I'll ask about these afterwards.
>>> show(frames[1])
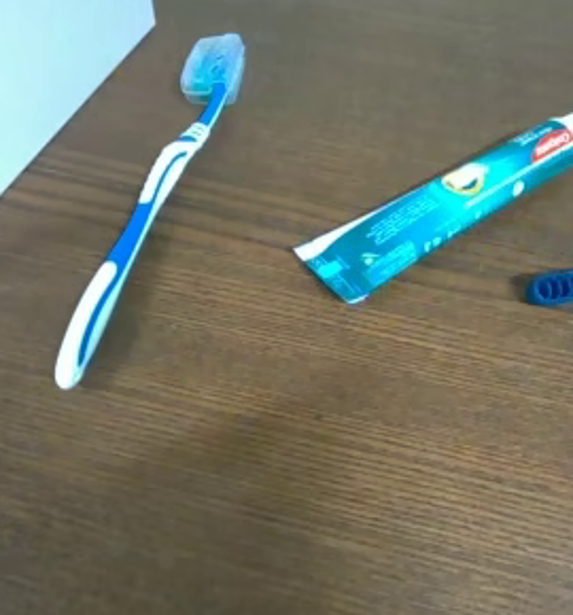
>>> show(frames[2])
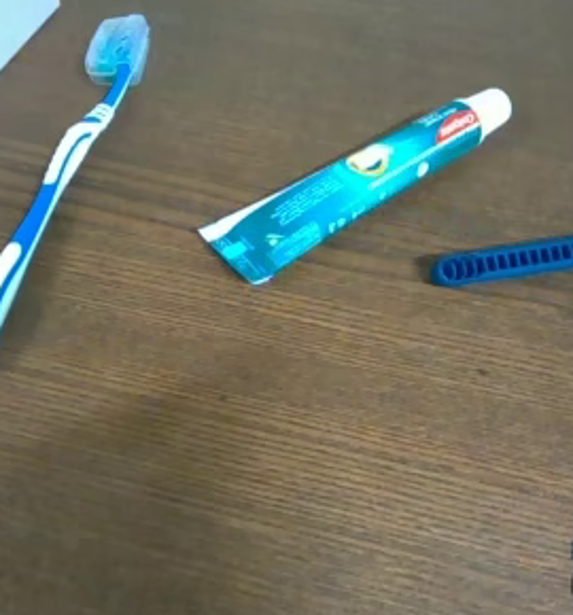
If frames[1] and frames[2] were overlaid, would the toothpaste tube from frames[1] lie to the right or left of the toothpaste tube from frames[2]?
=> Right
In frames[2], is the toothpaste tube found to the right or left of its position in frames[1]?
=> Left
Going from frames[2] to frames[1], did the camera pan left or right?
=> Left
